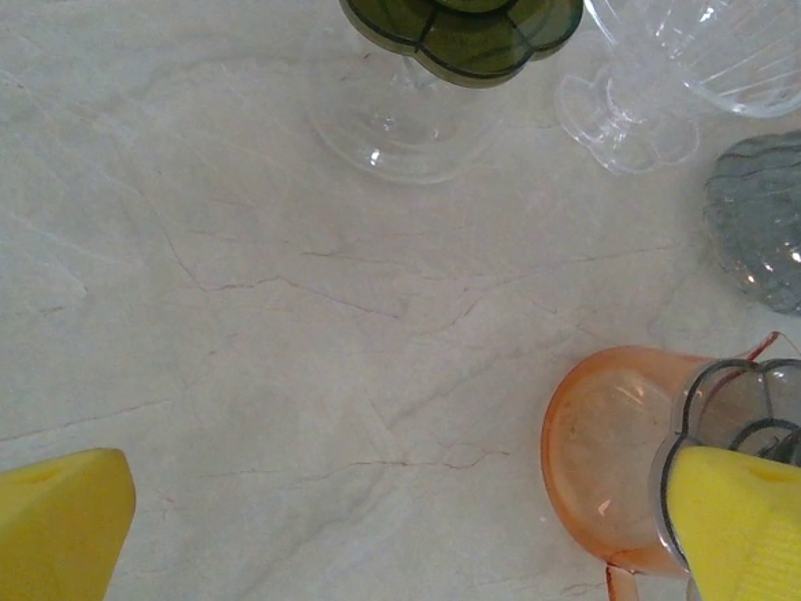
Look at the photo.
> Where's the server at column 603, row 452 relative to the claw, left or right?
Right.
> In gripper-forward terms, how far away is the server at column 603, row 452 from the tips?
13.2 cm.
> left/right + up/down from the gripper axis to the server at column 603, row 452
Right 10.2 cm, down 12.3 cm.
